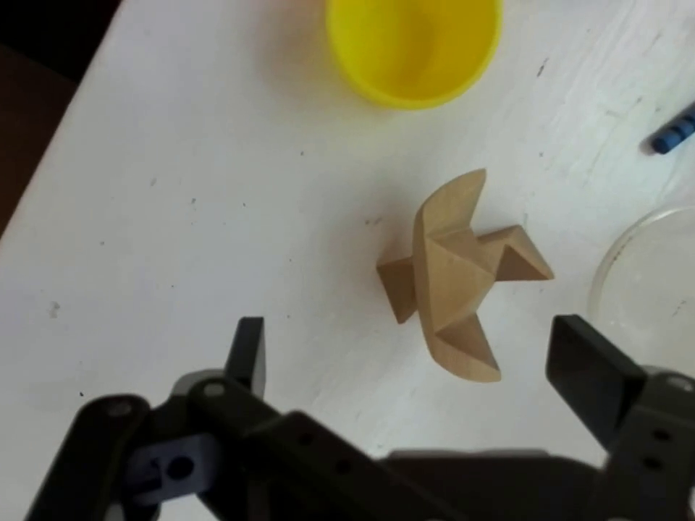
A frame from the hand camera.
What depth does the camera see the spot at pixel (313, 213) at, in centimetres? 21.3 centimetres
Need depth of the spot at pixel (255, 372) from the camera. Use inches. 5.1 inches
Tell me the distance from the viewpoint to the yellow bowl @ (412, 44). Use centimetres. 20.5 centimetres
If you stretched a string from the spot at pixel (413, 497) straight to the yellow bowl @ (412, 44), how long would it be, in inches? 6.9 inches
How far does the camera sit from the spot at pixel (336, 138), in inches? 8.2 inches
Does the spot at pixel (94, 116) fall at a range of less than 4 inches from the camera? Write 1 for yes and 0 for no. 0
